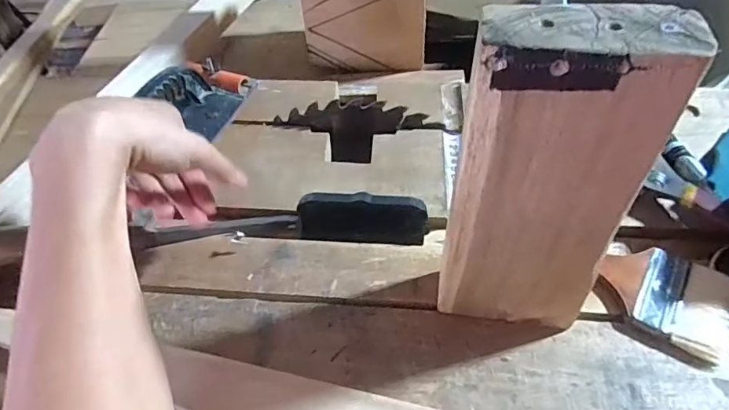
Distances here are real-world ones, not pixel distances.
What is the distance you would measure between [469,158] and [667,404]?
0.756 feet

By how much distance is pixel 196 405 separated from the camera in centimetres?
35.1

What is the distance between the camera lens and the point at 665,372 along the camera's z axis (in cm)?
37.5

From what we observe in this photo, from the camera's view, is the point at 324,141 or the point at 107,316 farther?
the point at 324,141

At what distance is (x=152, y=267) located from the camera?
1.429 feet

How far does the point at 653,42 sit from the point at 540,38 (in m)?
0.05

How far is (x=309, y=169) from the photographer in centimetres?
50.7

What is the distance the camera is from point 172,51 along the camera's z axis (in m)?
0.58

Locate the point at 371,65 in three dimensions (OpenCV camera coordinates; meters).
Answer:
(0.009, -0.174, 0.625)

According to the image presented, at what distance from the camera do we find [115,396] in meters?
0.27

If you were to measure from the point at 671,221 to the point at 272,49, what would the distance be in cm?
51.2

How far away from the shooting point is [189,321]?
1.325ft

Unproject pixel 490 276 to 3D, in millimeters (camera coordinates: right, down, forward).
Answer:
(86, 49, 361)

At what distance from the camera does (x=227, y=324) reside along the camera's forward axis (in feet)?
1.31

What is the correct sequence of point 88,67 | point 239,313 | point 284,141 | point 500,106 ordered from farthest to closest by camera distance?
point 88,67, point 284,141, point 239,313, point 500,106

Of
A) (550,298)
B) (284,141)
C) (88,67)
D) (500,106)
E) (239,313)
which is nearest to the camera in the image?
(500,106)

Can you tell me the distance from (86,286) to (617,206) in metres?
0.29

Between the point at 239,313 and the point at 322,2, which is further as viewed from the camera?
the point at 322,2

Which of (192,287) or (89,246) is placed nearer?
(89,246)

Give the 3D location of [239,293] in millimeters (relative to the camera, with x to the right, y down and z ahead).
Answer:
(-102, 71, 419)

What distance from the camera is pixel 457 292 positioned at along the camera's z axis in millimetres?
379

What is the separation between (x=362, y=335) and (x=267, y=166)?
19.9 cm
